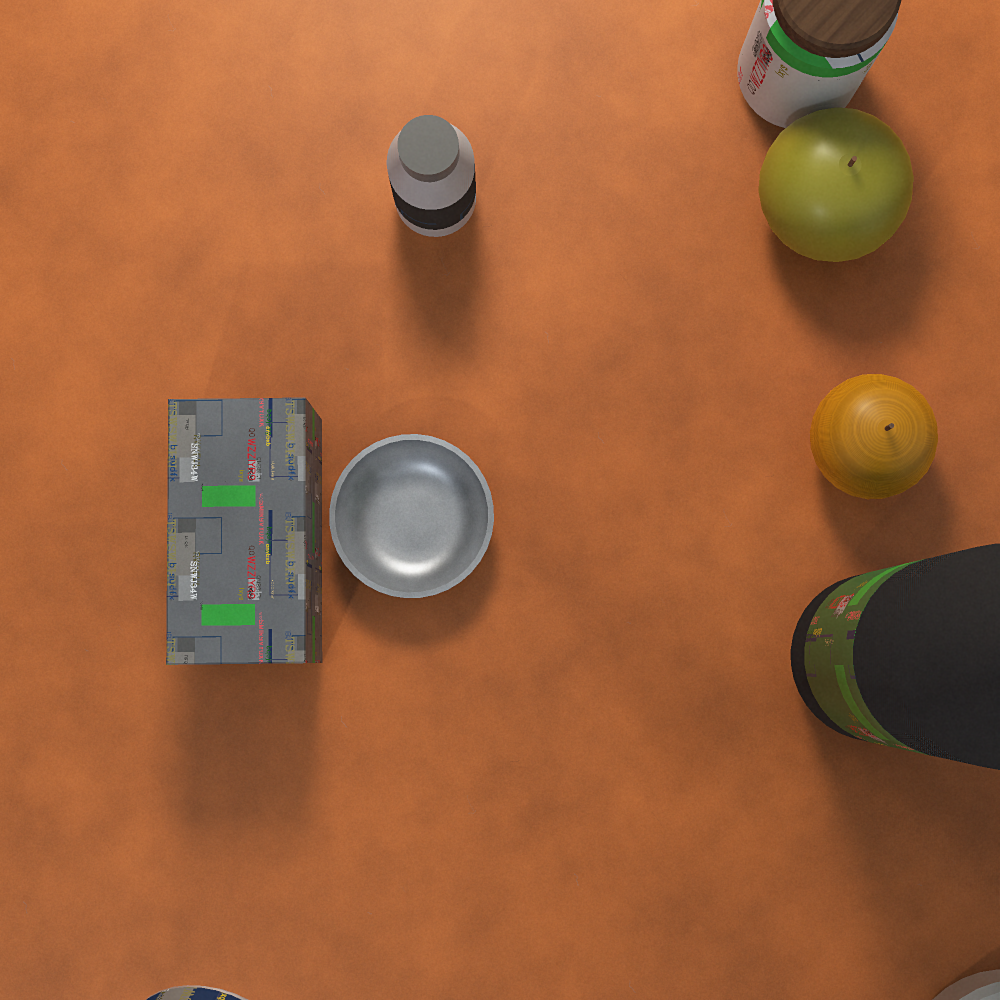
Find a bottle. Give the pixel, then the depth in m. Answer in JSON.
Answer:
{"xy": [432, 176], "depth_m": 0.809}

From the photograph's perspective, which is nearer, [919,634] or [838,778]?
[919,634]

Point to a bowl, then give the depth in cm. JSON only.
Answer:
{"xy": [411, 516], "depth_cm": 87.6}

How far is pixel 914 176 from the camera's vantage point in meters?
0.898

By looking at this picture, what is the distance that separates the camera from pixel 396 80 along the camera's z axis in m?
0.904

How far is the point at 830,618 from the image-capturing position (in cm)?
78.7

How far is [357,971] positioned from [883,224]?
1.538 feet

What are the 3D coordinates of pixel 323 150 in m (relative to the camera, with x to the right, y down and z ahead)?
(-0.096, -0.190, 0.900)

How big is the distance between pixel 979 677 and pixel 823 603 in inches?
8.98

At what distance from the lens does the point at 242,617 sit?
79.9 centimetres

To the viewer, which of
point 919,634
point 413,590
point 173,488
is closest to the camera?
point 919,634

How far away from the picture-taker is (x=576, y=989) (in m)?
0.857

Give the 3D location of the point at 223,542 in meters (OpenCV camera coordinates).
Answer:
(-0.134, 0.021, 0.802)

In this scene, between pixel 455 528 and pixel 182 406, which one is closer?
pixel 182 406

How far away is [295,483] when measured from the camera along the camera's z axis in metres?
0.805

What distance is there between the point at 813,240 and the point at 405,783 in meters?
0.351

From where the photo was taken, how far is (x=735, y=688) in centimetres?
87.2

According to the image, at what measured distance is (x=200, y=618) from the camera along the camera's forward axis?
799mm

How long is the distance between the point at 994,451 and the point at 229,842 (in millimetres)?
455
